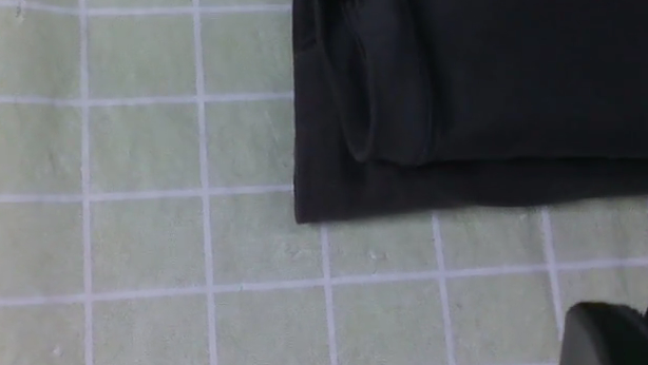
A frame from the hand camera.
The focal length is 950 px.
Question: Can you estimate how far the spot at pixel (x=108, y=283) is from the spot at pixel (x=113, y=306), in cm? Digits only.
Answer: 0.9

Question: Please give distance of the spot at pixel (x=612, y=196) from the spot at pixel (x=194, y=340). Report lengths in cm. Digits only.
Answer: 19.0

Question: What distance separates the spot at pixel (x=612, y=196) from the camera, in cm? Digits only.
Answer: 42.2

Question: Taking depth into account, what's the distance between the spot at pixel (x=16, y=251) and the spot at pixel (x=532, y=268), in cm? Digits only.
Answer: 21.1

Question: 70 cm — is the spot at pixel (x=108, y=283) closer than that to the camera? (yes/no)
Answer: Yes

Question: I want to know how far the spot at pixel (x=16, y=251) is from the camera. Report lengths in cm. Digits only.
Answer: 36.8

